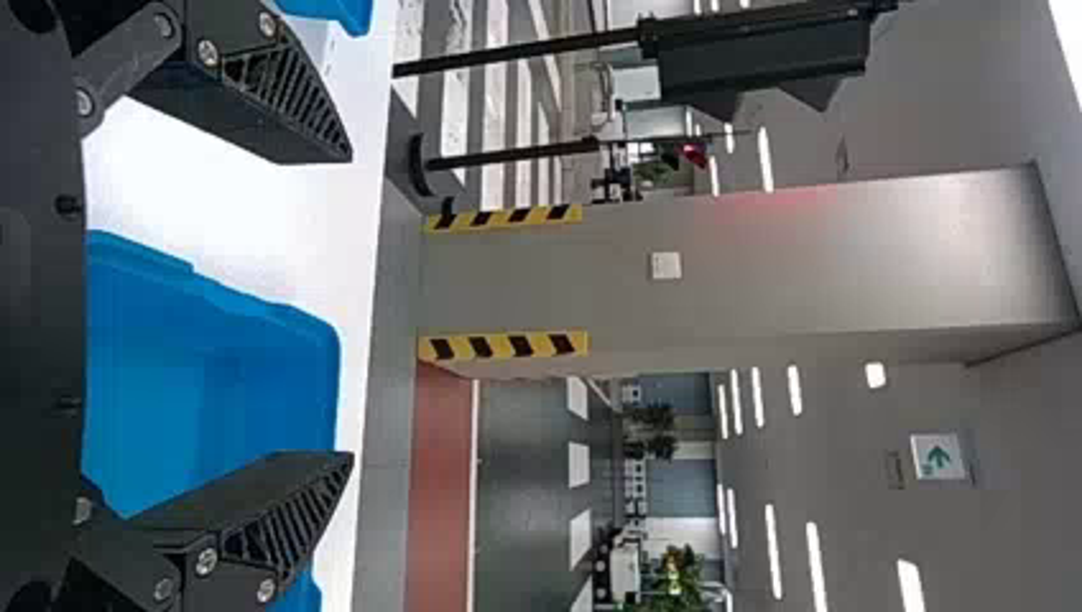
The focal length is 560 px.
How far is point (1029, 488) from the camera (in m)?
2.304
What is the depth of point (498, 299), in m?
2.530
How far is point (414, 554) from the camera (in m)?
2.407
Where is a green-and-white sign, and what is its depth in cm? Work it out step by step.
Location: (937, 447)
Edges: (939, 434), (939, 478)
Apparent size = 478 - 434 = 44 px
True size ≈ 23.3 cm
Depth = focal length * true size / apparent size = 560 * 23.3 / 44 = 296.5 cm
